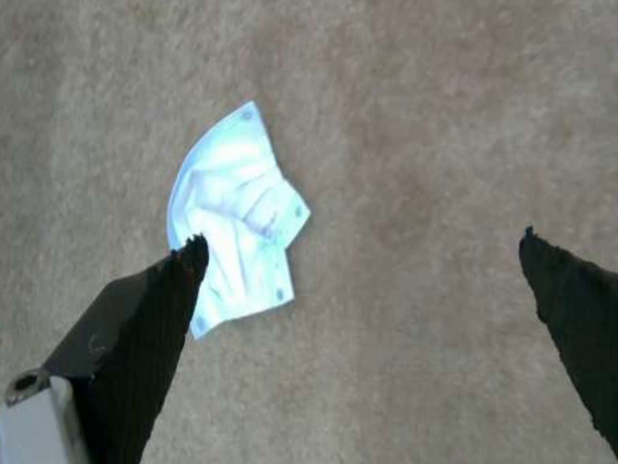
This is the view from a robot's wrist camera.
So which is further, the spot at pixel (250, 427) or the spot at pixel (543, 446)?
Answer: the spot at pixel (250, 427)
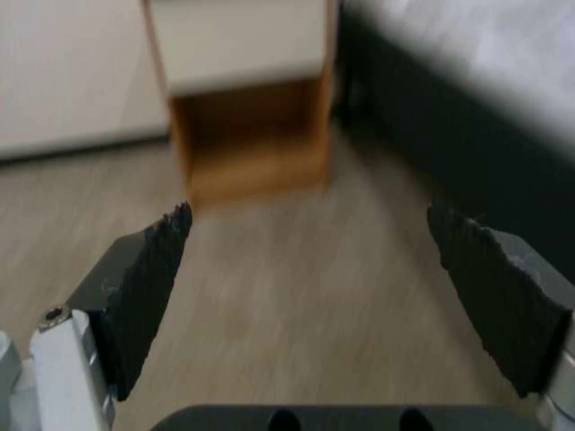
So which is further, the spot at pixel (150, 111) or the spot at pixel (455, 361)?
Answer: the spot at pixel (150, 111)
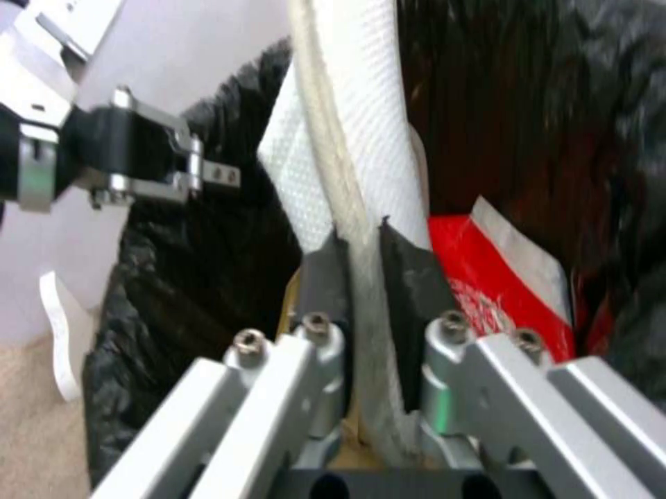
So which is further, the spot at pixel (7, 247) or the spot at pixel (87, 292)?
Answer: the spot at pixel (87, 292)
